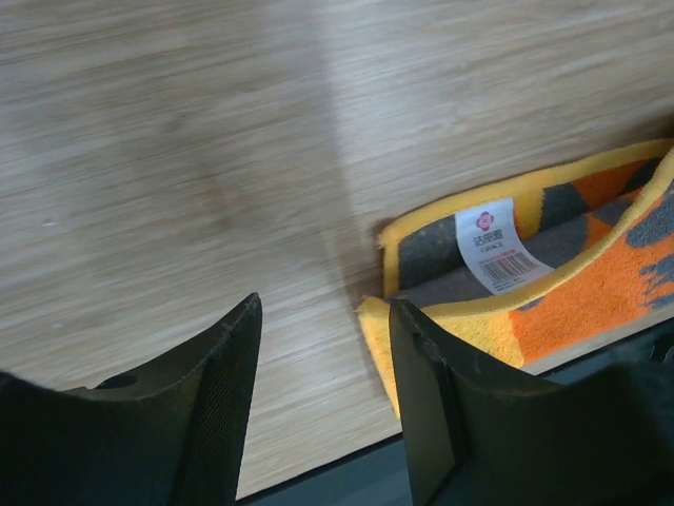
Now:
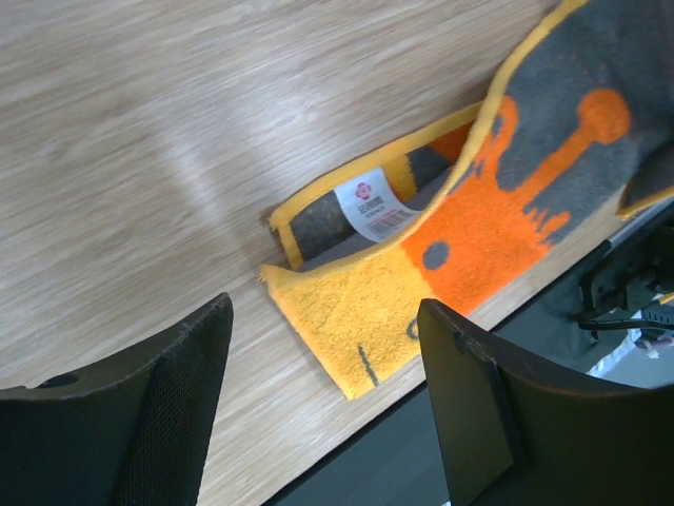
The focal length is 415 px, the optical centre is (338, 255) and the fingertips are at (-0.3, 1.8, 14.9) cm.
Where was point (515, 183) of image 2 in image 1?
[645, 242]
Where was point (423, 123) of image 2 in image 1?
[576, 156]
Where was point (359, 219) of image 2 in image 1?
[472, 252]
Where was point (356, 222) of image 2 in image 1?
[468, 255]
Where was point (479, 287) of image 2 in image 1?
[561, 336]
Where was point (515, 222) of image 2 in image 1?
[626, 280]
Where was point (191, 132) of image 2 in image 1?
[325, 123]
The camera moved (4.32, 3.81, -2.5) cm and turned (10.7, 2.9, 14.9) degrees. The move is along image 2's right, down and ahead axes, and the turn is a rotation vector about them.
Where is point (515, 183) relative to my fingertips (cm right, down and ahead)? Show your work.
Match in image 1: (645, 242)
Lens distortion: small
With the camera's turn undone = (645, 242) rotated by (-10.7, -2.9, -14.9) degrees = (609, 245)
Shift in x = 609 - 515 = 94 px
Pixels from centre = 609 - 338 = 271 px
Depth = (focal length × move right - pixels from centre × move ahead) / shift = (415 × 4.32 - 271 × (-2.5)) / 94 = (1792.8 - (-677.5)) / 94 = 2470.3 / 94 = 26.3 cm
Right of the camera = (x - centre x) × depth / focal length = (515 - 338) × 26.3 / 415 = 11.2 cm
Down from the camera = (y - centre y) × depth / focal length = (183 - 255) × 26.3 / 415 = -4.6 cm
Offset = (right, down, depth) - fingertips = (11.2, -4.6, 26.3) - (-0.3, 1.8, 14.9) = (11.5, -6.4, 11.4) cm
Would the fingertips close on that exact spot? no
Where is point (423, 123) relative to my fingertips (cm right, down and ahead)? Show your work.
Match in image 1: (576, 156)
Lens distortion: small
With the camera's turn undone = (576, 156) rotated by (-10.7, -2.9, -14.9) degrees = (519, 185)
Shift in x = 519 - 423 = 96 px
Pixels from centre = 519 - 338 = 181 px
Depth = (focal length × move right - pixels from centre × move ahead) / shift = (415 × 4.32 - 181 × (-2.5)) / 96 = (1792.8 - (-452.5)) / 96 = 2245.3 / 96 = 23.4 cm
Right of the camera = (x - centre x) × depth / focal length = (423 - 338) × 23.4 / 415 = 4.8 cm
Down from the camera = (y - centre y) × depth / focal length = (123 - 255) × 23.4 / 415 = -7.4 cm
Offset = (right, down, depth) - fingertips = (4.8, -7.4, 23.4) - (-0.3, 1.8, 14.9) = (5.1, -9.2, 8.5) cm
Would the fingertips close on that exact spot? no
